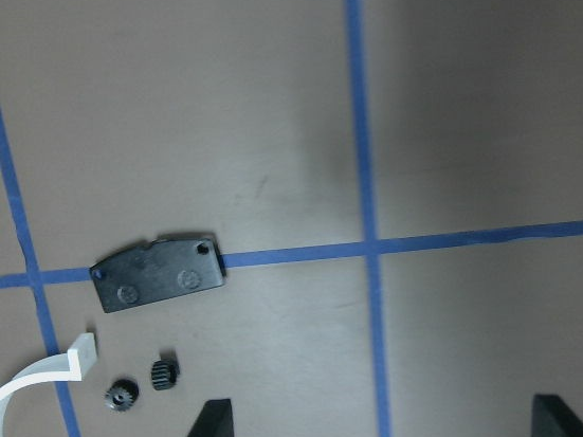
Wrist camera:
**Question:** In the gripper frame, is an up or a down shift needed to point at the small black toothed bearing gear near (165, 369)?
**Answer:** down

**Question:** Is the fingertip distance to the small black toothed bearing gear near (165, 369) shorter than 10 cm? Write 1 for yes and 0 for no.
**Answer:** 0

